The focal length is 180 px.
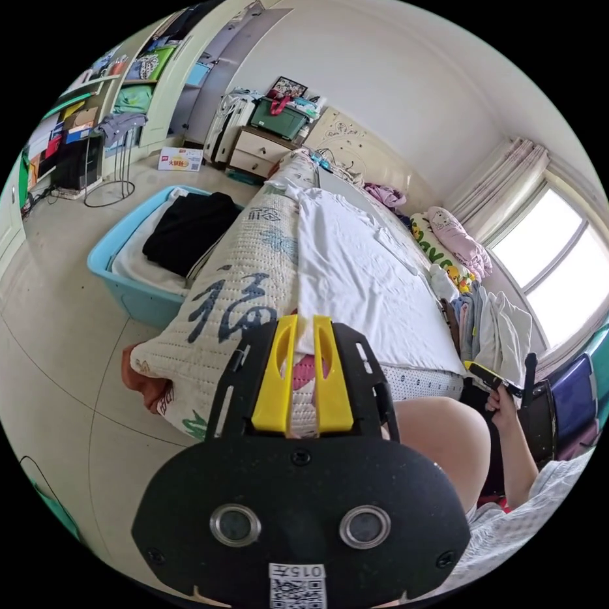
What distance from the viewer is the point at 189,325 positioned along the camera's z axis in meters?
0.156

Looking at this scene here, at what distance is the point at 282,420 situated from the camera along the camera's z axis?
0.059 metres

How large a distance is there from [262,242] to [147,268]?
0.369 m

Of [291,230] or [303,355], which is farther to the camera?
[291,230]

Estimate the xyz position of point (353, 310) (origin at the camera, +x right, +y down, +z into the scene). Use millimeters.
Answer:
(65, 8, 241)

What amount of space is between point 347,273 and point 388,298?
3.82 inches

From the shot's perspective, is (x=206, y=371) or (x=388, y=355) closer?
(x=206, y=371)

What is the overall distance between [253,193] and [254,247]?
147.9 centimetres

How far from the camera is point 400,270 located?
49.6 cm

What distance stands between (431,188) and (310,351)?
286.6 cm

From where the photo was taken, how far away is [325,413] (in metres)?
0.062

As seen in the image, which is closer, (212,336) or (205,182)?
(212,336)

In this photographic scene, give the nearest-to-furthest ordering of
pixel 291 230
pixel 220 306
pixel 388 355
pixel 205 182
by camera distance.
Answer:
pixel 220 306 < pixel 388 355 < pixel 291 230 < pixel 205 182

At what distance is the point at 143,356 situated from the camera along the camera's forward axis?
0.151 meters

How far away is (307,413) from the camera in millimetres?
158

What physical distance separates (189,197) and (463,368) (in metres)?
1.060

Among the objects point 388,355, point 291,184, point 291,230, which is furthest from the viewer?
point 291,184

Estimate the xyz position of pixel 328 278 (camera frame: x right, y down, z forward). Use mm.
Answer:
(34, -37, 259)

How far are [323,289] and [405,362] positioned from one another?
0.152 m

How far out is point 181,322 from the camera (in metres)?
0.161

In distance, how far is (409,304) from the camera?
1.216 ft

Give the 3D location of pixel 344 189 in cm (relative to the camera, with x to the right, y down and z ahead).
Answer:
(23.9, -69.4, 96.7)

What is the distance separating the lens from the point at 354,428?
58 mm
